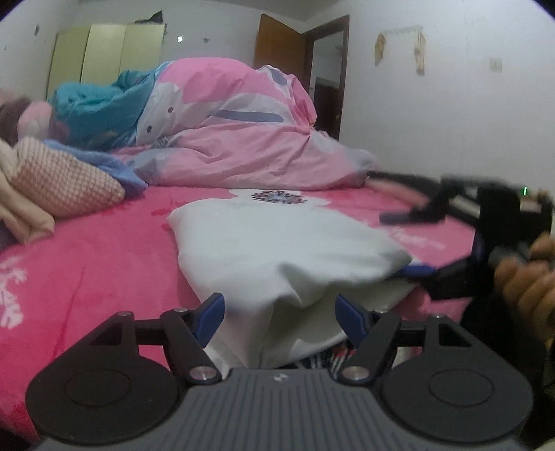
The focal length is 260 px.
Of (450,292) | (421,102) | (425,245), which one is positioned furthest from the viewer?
(421,102)

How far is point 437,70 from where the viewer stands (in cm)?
126.7

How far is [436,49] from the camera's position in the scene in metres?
1.21

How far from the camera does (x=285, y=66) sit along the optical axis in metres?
2.47

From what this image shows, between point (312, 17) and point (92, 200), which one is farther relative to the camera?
point (312, 17)

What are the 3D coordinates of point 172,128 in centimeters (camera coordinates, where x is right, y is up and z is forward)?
(-36.2, 37.0, 76.4)

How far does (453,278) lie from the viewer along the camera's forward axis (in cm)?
21.4

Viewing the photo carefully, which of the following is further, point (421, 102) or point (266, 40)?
point (266, 40)

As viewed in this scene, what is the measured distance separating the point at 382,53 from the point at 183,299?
232.8 cm

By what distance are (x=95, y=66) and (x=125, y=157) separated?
1762 mm

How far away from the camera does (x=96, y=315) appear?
0.18 metres

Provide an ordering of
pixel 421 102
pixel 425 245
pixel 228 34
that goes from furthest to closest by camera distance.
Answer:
1. pixel 228 34
2. pixel 421 102
3. pixel 425 245

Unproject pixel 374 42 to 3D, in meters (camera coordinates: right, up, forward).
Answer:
(0.829, 1.706, 1.667)

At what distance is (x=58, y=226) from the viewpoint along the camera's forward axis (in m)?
0.35

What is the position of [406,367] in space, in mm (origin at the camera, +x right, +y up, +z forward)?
(35, -35, 59)

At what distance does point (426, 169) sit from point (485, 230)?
1655mm

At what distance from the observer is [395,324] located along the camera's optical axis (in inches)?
3.37

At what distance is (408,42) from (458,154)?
99.6cm

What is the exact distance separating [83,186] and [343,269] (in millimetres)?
505

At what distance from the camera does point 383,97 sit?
5.710 ft

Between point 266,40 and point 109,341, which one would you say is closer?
point 109,341

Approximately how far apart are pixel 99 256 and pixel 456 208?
400 mm

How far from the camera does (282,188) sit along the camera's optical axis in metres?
0.72
